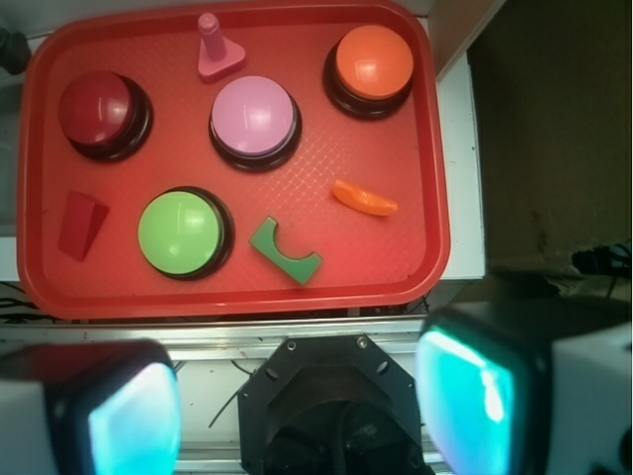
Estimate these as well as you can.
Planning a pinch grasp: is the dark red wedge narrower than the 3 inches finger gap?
yep
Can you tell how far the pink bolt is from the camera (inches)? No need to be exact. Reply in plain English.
About 12 inches from the camera.
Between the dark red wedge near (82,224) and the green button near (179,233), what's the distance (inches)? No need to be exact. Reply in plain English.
Roughly 4 inches.
